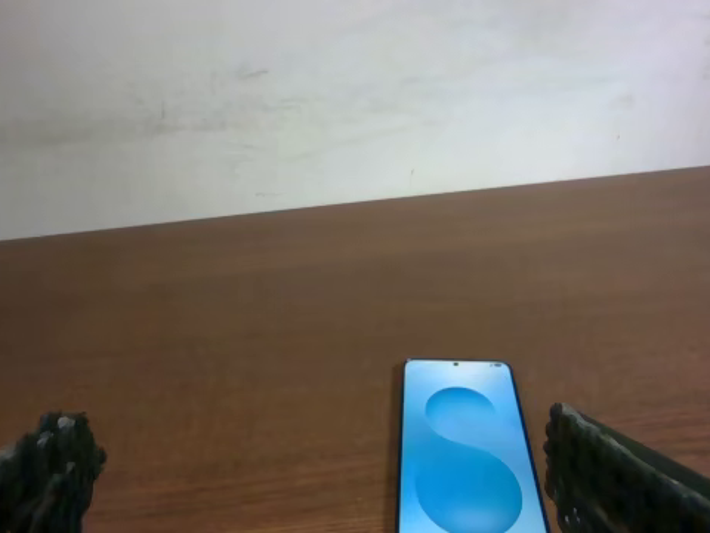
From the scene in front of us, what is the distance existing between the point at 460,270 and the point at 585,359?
0.146 meters

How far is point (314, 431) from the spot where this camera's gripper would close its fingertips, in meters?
0.229

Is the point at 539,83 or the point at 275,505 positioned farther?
the point at 539,83

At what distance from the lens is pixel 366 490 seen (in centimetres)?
27.3

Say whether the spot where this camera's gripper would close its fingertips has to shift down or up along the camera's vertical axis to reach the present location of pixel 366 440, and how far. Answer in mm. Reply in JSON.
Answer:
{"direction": "down", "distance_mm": 76}

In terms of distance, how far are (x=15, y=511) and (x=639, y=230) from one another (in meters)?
0.575

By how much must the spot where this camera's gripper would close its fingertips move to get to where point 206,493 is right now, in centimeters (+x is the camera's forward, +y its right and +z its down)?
(18.0, -8.0, 9.9)

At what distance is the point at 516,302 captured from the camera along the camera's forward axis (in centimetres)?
42.0

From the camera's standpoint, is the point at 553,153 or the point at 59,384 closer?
the point at 59,384

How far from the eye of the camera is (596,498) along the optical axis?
0.272ft

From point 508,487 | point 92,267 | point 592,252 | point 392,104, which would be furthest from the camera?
point 392,104

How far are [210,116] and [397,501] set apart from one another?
0.458 meters

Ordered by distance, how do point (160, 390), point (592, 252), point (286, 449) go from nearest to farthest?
point (286, 449), point (160, 390), point (592, 252)

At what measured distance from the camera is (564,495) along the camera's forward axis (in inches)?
3.62

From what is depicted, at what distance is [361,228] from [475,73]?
0.222m

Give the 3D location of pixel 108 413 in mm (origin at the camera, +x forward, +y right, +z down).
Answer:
(332, -177, 105)

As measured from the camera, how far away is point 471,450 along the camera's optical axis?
0.283 meters

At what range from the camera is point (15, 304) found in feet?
1.522

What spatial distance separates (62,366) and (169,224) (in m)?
0.266

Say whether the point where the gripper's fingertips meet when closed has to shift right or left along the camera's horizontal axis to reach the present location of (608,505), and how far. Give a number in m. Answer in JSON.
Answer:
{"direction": "right", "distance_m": 0.048}

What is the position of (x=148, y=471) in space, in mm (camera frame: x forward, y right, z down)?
(289, -128, 127)

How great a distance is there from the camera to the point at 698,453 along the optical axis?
28.5 cm

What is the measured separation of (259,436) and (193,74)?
407 mm

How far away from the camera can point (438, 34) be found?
1.756ft

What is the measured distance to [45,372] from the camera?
1.224 feet

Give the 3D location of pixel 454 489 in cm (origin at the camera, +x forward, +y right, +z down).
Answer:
(26.3, 5.4, 12.1)

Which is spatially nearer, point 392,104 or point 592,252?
point 592,252
